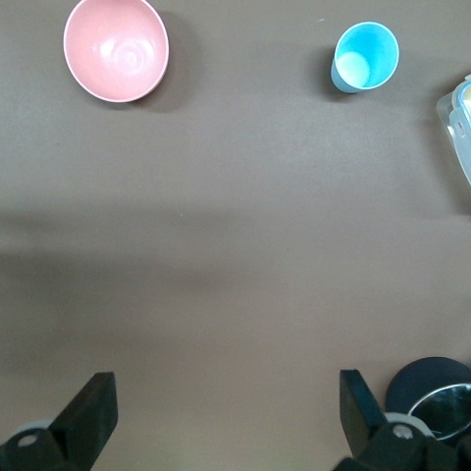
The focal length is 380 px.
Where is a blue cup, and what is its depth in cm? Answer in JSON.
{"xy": [366, 51], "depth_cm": 51.0}
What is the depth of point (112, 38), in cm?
51.3
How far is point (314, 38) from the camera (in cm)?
52.3
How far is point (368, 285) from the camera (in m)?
0.59
